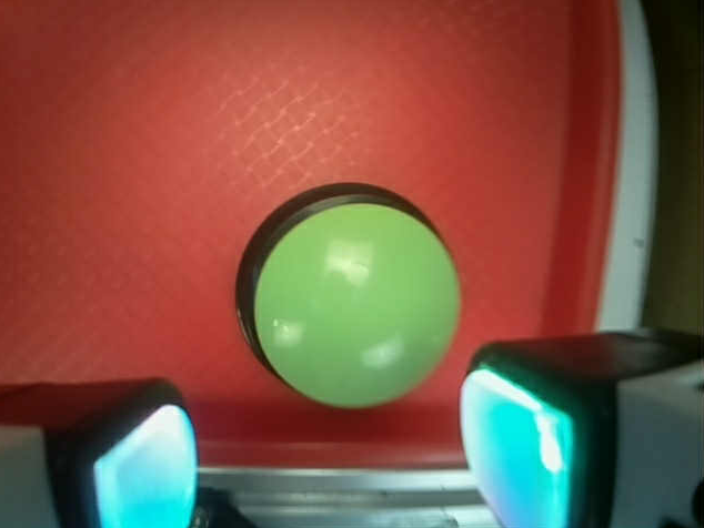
**From the camera's point of view, is the spot at 613,280 or the spot at 40,275 farther away?**
spot at 613,280

**Estimate how far from the lens the spot at 262,378 is. Use inches. Leave out the unit.**
6.0

**Could you tell me how far apart the spot at 220,31 and the spot at 371,89 really are in inches? Leave out the unit.**
2.5

